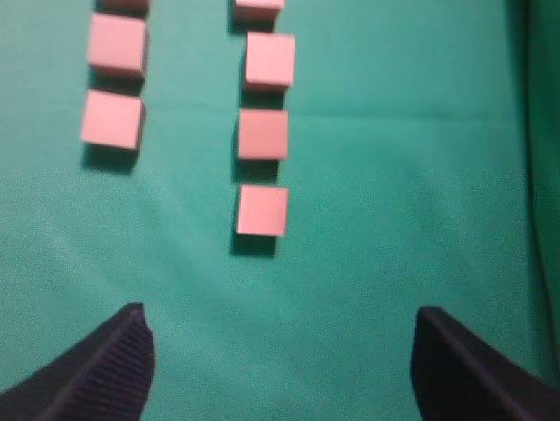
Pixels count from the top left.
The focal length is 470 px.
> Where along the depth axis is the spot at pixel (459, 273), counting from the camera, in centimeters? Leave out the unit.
32.2
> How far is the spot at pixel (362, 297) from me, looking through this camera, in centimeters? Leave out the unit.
31.4
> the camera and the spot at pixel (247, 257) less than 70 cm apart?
yes
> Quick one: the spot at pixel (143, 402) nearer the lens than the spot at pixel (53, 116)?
yes
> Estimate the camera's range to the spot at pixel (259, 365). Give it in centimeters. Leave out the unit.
30.7
